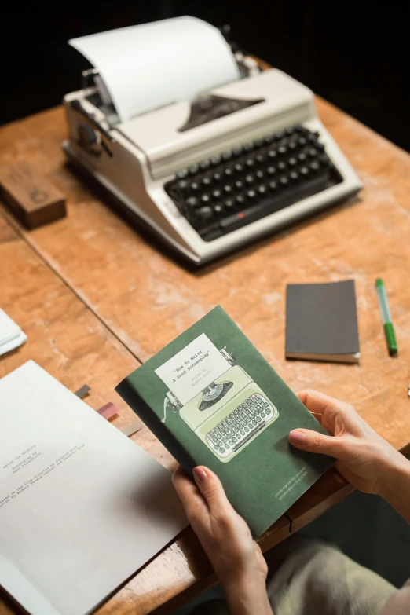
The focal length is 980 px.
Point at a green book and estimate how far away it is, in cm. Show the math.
Pixel: (228, 417)
Edge pixels: (166, 346), (297, 499)
Apparent size = √((297 - 166)² + (499 - 346)²) = 201 px
Actual size ≈ 21.1 cm
Distance from the camera = focal length · actual size / apparent size = 980 · 21.1 / 201 = 102.9 cm
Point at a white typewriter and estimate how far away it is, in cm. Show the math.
Pixel: (209, 154)
Edge pixels: (70, 128), (360, 182)
Apparent size = √((360 - 70)² + (182 - 128)²) = 295 px
Actual size ≈ 40.6 cm
Distance from the camera = focal length · actual size / apparent size = 980 · 40.6 / 295 = 134.9 cm
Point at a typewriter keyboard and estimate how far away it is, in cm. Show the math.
Pixel: (251, 181)
Edge pixels: (179, 207), (327, 154)
Apparent size = √((327 - 179)² + (207 - 154)²) = 157 px
Actual size ≈ 21.5 cm
Distance from the camera = focal length · actual size / apparent size = 980 · 21.5 / 157 = 134.2 cm
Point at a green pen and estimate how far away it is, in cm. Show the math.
Pixel: (386, 317)
Edge pixels: (378, 277), (393, 354)
Apparent size = √((393 - 378)² + (354 - 277)²) = 78 px
Actual size ≈ 9.7 cm
Distance from the camera = focal length · actual size / apparent size = 980 · 9.7 / 78 = 121.9 cm
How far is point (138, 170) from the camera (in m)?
1.295
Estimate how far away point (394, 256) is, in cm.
130.1
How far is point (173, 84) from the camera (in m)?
1.390
